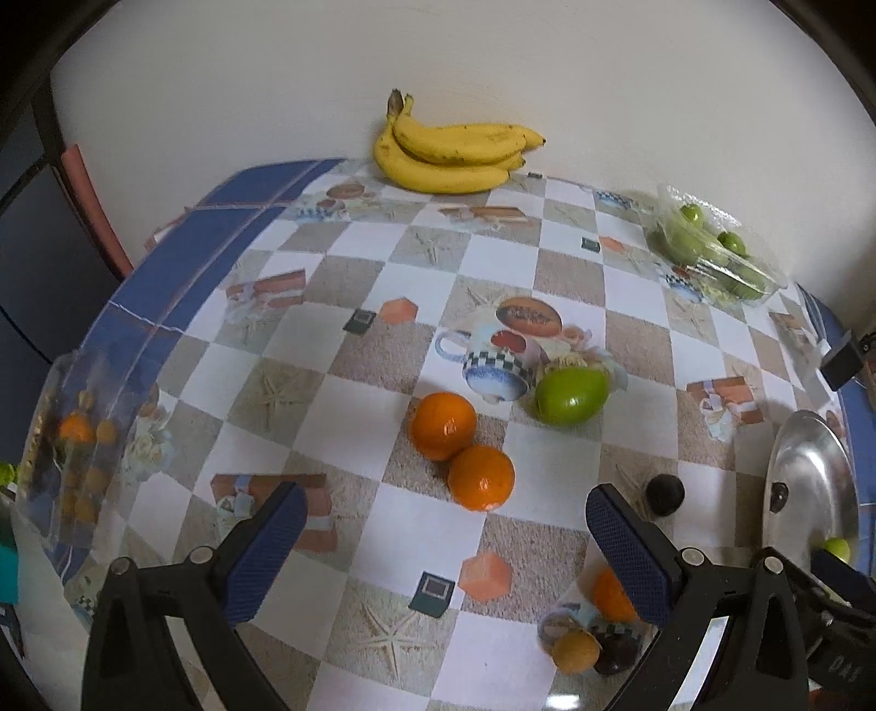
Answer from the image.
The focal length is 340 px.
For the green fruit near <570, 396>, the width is 3 cm.
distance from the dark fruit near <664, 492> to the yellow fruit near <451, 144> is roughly 39 cm
